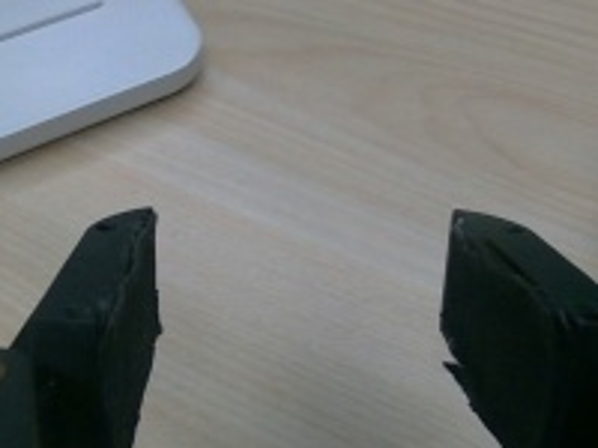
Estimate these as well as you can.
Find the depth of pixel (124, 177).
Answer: 19 cm
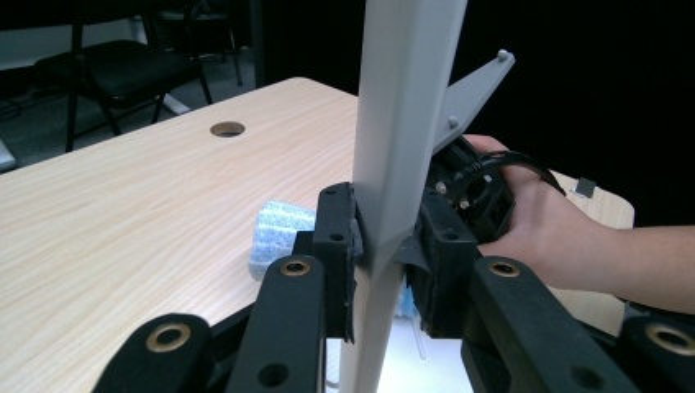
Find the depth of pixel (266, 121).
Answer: 55 cm
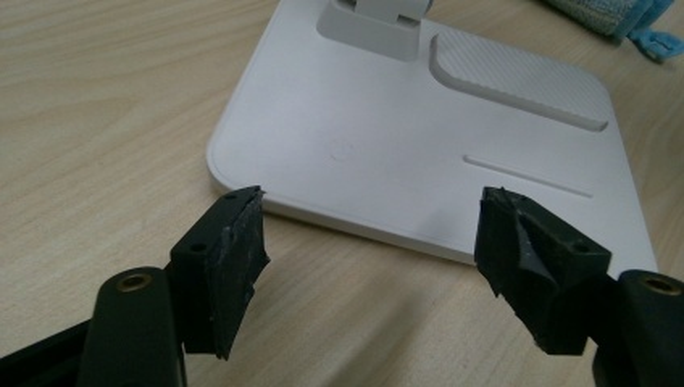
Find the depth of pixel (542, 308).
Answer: 7 cm
